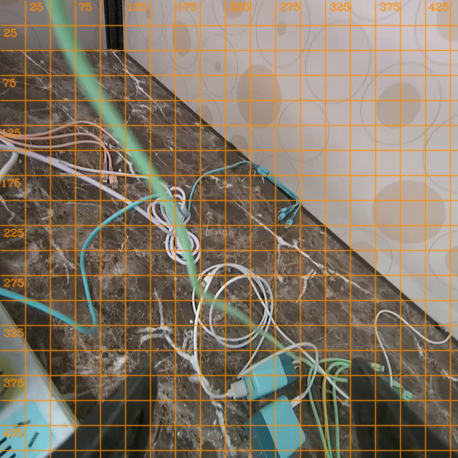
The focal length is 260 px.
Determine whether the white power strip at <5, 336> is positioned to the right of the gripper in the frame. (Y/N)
N
